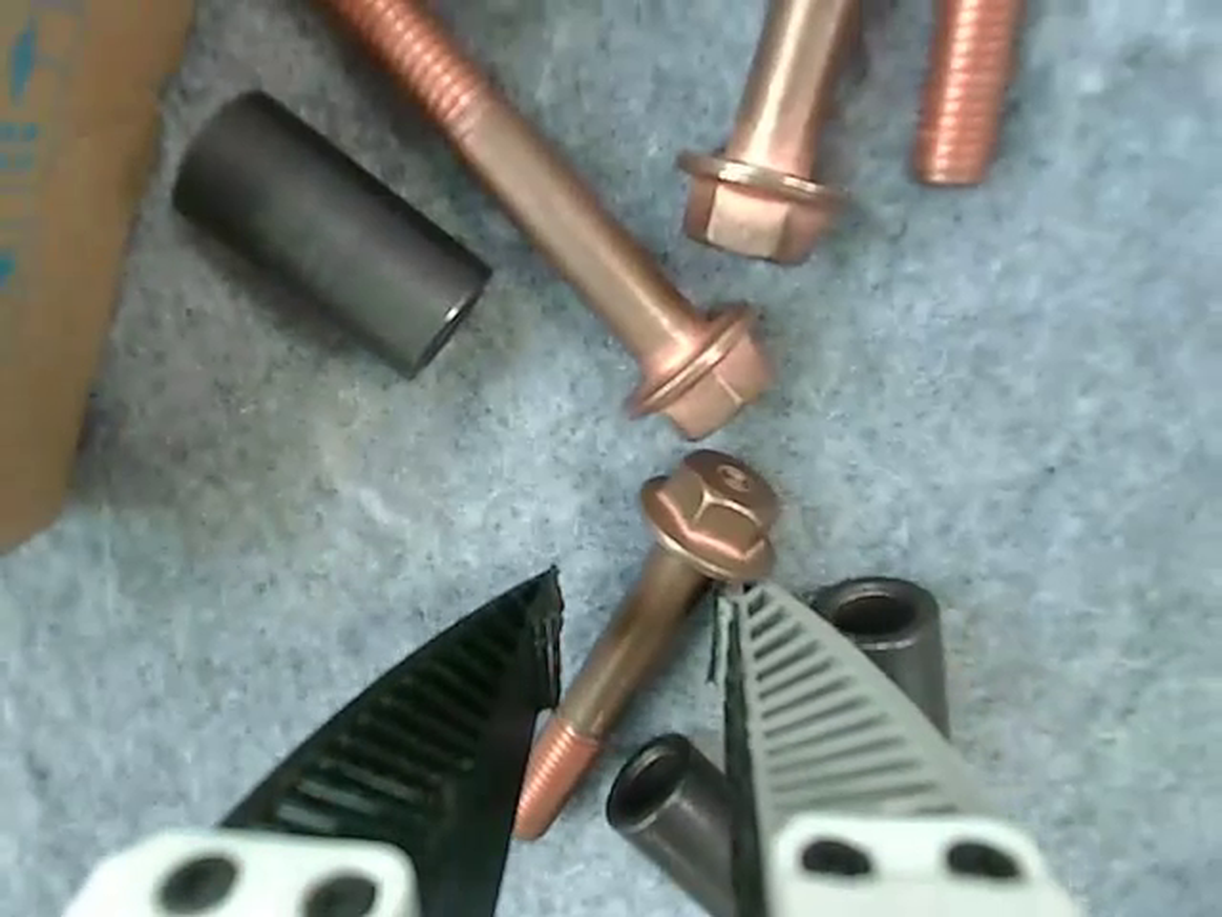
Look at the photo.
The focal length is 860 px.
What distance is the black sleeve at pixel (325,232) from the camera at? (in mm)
Roughly 98 mm.

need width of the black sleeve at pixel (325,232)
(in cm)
Roughly 1.5 cm.

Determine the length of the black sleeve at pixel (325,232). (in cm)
Roughly 3.5 cm.

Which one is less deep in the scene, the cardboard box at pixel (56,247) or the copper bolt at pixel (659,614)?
The cardboard box.

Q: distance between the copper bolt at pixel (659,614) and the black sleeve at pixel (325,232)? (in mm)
Roughly 67 mm.

